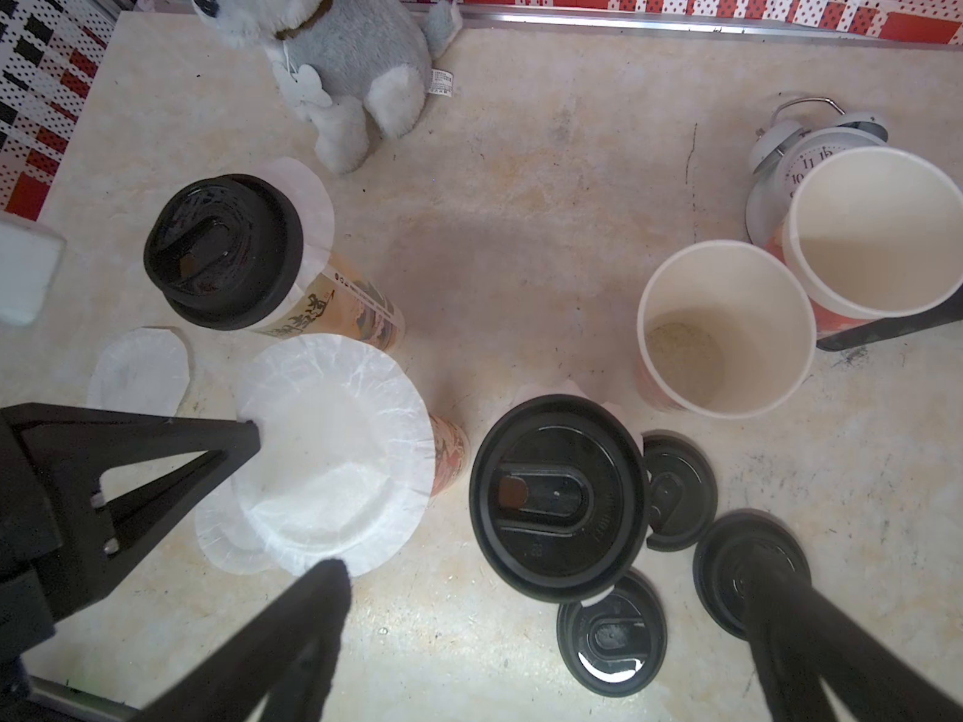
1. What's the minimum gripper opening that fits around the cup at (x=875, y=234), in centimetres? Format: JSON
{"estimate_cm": 9.3}
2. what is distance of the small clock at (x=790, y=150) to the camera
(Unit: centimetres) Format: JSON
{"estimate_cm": 35.0}
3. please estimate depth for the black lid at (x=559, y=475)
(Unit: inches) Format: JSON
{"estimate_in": 7.5}
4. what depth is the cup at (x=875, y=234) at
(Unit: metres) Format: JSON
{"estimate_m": 0.239}
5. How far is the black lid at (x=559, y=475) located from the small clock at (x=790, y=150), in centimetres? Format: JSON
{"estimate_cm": 33.8}
